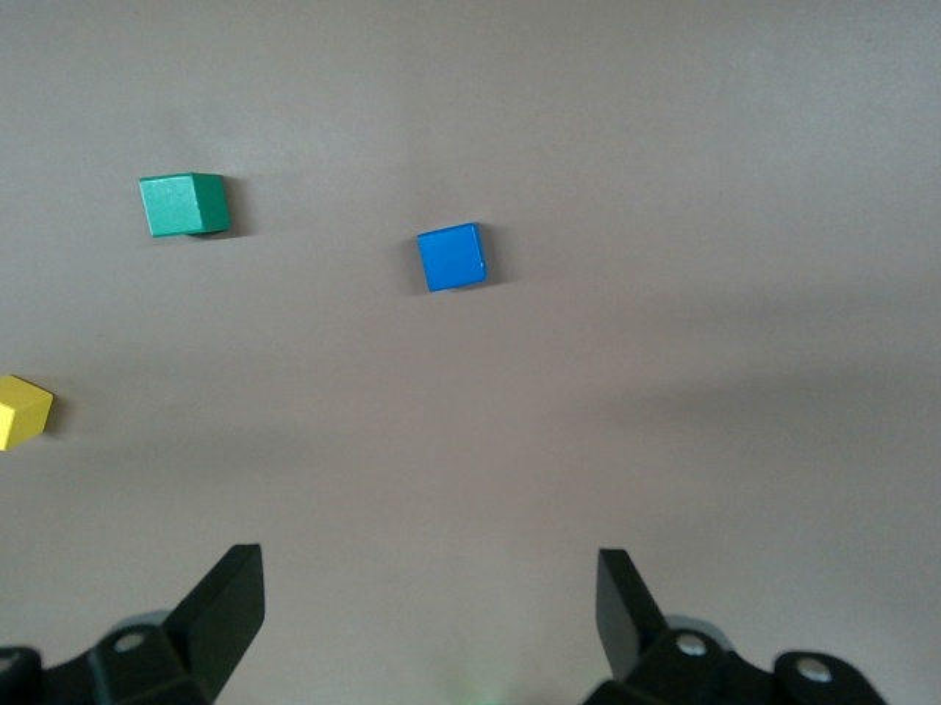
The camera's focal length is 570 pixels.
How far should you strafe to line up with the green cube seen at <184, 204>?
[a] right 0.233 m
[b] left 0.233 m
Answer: [b] left 0.233 m
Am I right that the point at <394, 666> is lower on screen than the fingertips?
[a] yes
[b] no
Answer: [a] yes
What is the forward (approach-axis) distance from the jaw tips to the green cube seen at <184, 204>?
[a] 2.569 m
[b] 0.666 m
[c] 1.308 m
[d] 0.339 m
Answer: [d] 0.339 m
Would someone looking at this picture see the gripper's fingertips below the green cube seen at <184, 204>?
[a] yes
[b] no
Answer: [a] yes
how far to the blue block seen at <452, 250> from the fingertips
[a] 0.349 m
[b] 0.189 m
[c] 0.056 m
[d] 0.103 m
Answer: [a] 0.349 m
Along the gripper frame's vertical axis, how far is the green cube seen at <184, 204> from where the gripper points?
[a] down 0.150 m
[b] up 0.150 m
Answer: [b] up 0.150 m
